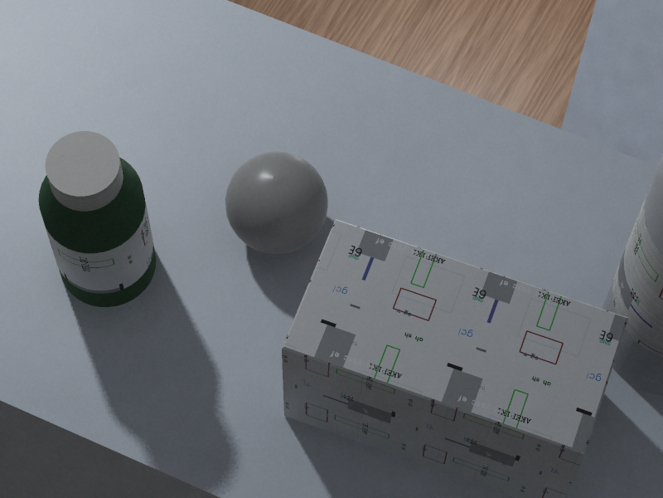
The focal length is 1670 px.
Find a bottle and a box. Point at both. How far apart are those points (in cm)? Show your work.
Bottle: at (96, 221), depth ~ 68.3 cm
Box: at (448, 363), depth ~ 65.4 cm
Offset across the image ~ 15.3 cm
Depth offset = 68.3 - 65.4 = 2.9 cm
Total distance = sqrt(offset across the image**2 + depth offset**2) = sqrt(15.3**2 + 2.9**2) = 15.6 cm
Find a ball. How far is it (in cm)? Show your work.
Pixel: (276, 202)
Edges: (225, 202), (327, 202)
Size in pixels = 327 - 225 = 102 px
Actual size ~ 4.5 cm
Distance = focal length * actual size / size in pixels = 1670 * 4.5 / 102 = 73.7 cm
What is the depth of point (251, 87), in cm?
79.9
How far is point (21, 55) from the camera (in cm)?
80.5
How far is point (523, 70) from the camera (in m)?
1.478
